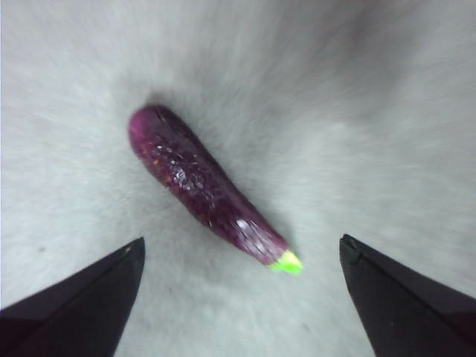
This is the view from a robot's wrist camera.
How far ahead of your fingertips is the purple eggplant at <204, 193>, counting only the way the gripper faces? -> 11.0 cm
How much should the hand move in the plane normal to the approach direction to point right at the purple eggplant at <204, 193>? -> 2.9 cm left, 2.3 cm down
